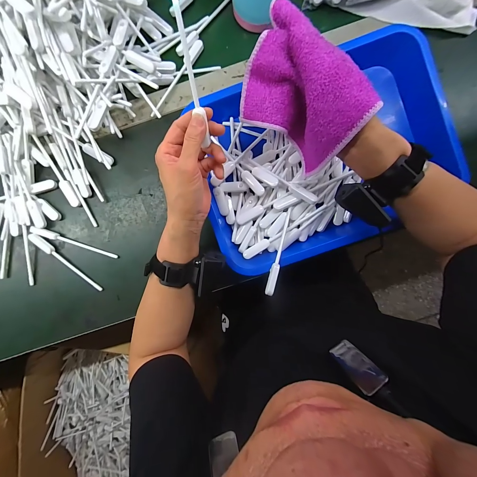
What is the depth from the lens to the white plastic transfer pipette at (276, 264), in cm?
34.8
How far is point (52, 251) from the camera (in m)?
0.39
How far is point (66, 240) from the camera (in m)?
0.39
